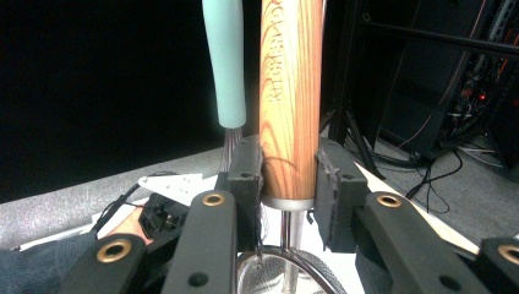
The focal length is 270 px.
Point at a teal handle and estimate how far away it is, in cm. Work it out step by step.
Pixel: (225, 61)
Opposite edges: (211, 64), (243, 63)
Apparent size = √((243 - 211)² + (64 - 63)²) = 32 px
Actual size ≈ 2.2 cm
Distance from the camera = focal length × actual size / apparent size = 270 × 2.2 / 32 = 18.6 cm
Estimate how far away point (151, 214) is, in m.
0.345
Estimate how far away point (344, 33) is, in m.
1.228
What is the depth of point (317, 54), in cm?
9.9
